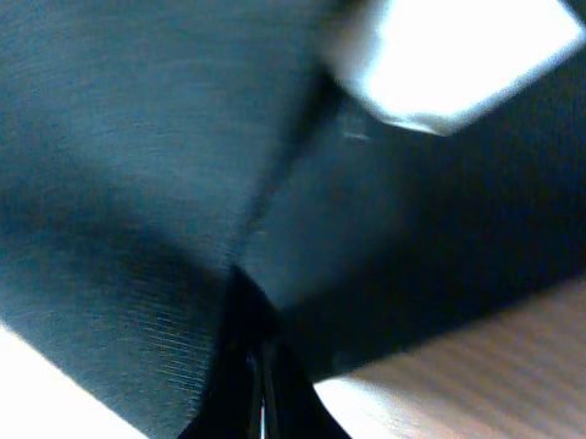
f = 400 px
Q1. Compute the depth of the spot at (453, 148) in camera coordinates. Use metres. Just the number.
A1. 0.078

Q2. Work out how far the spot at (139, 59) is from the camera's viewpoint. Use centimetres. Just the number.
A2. 9.4

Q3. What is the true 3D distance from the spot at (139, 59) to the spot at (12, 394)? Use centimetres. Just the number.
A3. 11.9

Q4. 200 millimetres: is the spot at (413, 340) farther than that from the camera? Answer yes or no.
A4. no

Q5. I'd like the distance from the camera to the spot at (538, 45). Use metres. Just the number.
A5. 0.070

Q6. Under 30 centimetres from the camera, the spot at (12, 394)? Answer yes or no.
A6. yes

